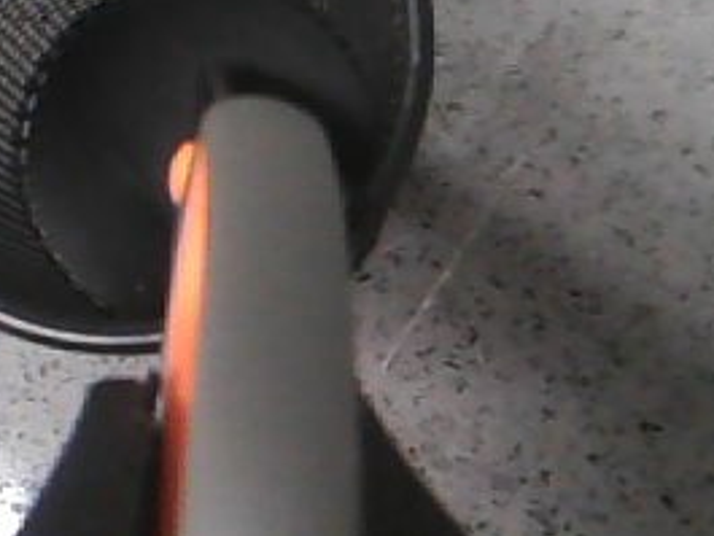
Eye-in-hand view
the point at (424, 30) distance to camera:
18.7 cm
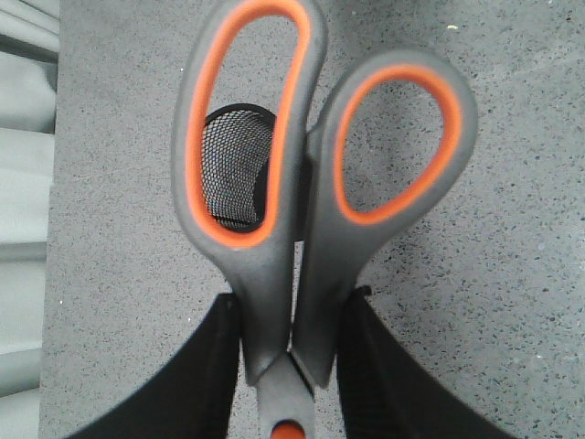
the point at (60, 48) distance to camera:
55.4 cm
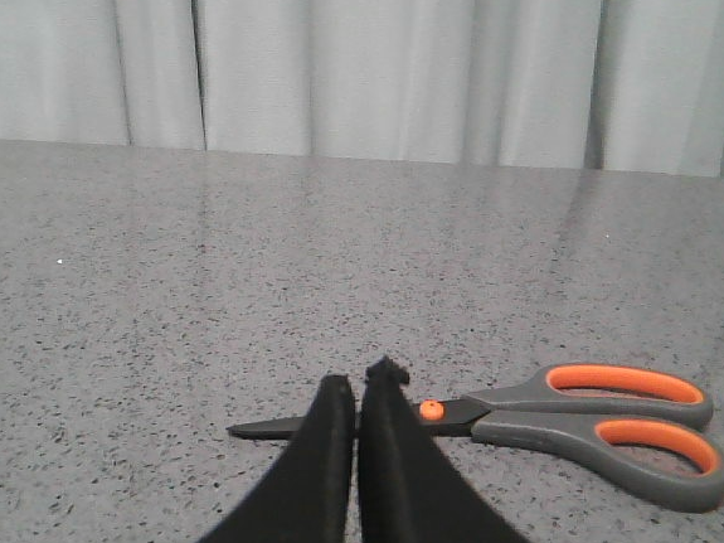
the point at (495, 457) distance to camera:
24.5 cm
